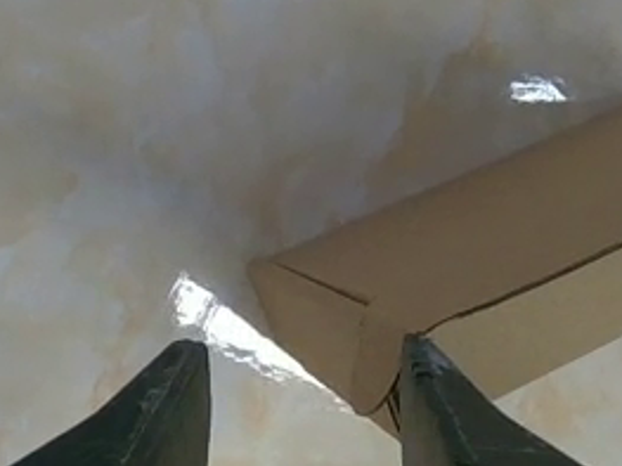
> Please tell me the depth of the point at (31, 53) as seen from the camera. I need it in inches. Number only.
8.8
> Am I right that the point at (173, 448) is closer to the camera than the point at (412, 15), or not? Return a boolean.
True
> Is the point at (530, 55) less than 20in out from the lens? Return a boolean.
True
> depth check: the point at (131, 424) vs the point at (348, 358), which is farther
point at (348, 358)
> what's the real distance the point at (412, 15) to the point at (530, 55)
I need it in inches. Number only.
1.5
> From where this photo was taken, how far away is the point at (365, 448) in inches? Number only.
10.4
